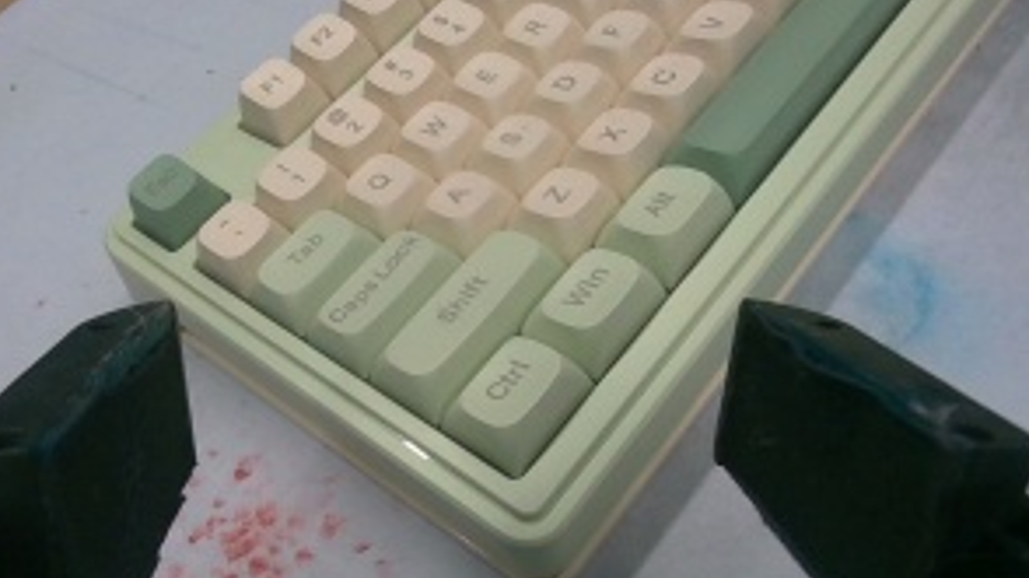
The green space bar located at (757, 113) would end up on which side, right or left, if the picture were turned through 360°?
right
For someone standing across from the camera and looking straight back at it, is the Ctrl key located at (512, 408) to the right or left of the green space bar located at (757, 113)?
right
